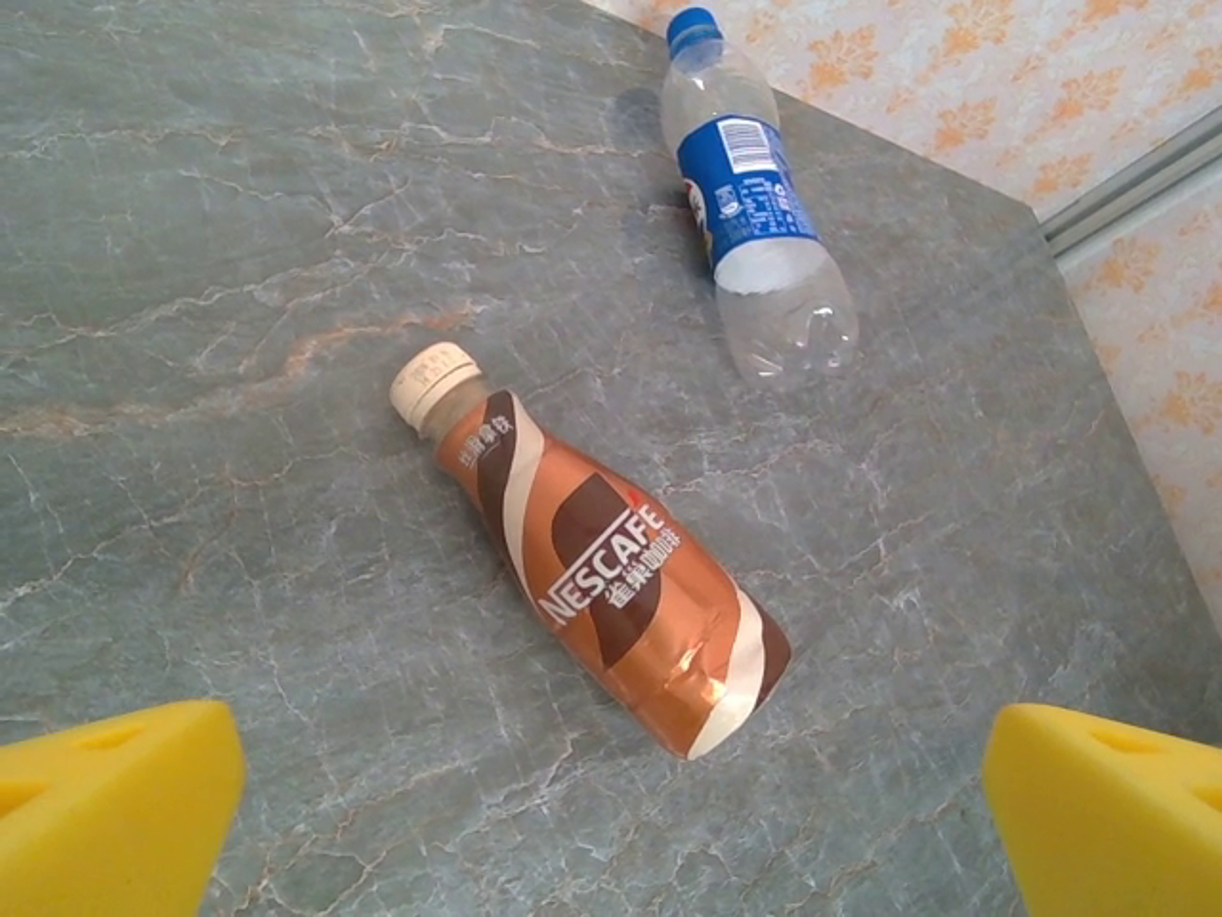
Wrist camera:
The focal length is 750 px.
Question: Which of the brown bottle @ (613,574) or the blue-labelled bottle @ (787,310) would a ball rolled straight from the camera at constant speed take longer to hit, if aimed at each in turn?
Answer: the blue-labelled bottle

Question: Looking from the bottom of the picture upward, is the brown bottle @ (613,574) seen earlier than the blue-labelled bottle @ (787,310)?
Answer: yes

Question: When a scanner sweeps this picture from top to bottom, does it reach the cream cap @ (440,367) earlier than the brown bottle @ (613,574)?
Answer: yes

